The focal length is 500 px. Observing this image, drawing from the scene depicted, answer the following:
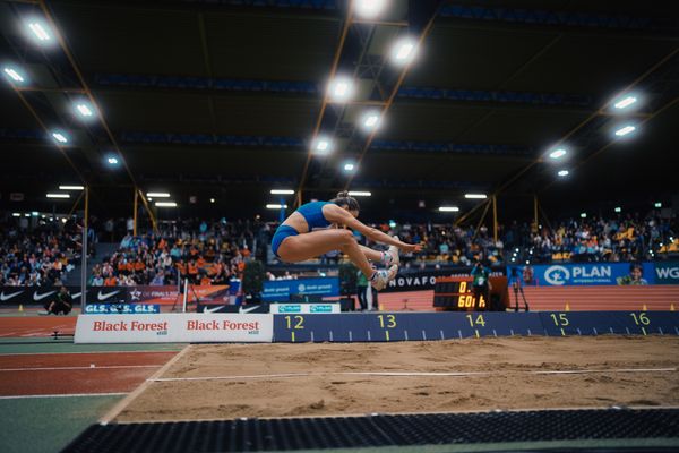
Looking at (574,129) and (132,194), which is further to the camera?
(132,194)

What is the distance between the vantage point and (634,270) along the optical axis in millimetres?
20266

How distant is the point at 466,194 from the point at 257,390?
110ft

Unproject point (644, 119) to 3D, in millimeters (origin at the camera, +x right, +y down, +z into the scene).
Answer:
(15485, -5430, 25578)

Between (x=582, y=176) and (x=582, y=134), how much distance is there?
6.37m

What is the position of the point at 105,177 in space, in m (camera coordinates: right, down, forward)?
(-15.09, -3.18, 32.53)

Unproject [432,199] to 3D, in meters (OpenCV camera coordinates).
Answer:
(7.60, -2.17, 41.03)

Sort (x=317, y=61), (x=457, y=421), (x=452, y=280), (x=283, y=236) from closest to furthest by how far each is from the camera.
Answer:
(x=457, y=421), (x=283, y=236), (x=452, y=280), (x=317, y=61)

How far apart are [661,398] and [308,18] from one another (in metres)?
16.5

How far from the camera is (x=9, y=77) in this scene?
21141 mm

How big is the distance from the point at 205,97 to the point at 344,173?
1242 cm

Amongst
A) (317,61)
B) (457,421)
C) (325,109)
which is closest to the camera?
(457,421)

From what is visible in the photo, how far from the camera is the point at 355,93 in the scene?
23859mm

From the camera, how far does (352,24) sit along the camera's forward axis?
62.0 feet

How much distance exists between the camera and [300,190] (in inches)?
1336

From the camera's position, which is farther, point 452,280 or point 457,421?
point 452,280

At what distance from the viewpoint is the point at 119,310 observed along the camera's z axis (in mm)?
13594

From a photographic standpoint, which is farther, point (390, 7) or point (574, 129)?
point (574, 129)

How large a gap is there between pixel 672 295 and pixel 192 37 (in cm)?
2028

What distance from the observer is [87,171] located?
31734 mm

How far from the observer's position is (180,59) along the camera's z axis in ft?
66.9

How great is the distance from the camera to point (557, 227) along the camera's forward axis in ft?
125

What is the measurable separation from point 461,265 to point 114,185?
2250 centimetres
